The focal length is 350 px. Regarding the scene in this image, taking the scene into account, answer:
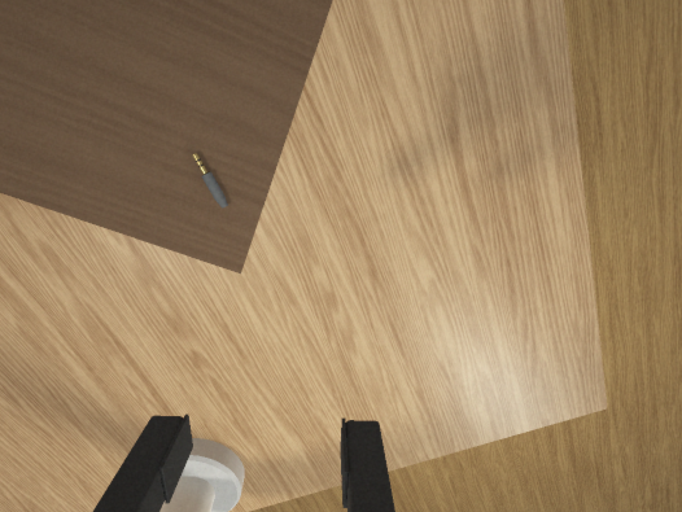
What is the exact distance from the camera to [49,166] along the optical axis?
0.720 feet

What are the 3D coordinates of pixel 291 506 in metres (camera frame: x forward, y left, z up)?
(1.575, 0.232, -1.140)

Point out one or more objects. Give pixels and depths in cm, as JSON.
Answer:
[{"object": "plug", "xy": [211, 183], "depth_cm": 22.5}]

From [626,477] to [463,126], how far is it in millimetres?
2127

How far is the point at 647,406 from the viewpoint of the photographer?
1.468 metres

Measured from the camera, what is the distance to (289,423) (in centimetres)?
31.6

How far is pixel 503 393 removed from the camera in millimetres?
319

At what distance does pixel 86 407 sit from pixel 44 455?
80 millimetres

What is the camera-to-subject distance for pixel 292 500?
1.562 metres

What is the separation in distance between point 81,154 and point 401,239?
22.0 centimetres

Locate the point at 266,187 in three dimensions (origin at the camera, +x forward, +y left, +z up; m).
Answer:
(0.235, 0.051, 0.046)

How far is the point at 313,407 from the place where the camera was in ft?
1.021

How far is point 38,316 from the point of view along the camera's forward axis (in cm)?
25.9

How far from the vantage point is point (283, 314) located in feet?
0.896

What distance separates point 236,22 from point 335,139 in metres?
0.085
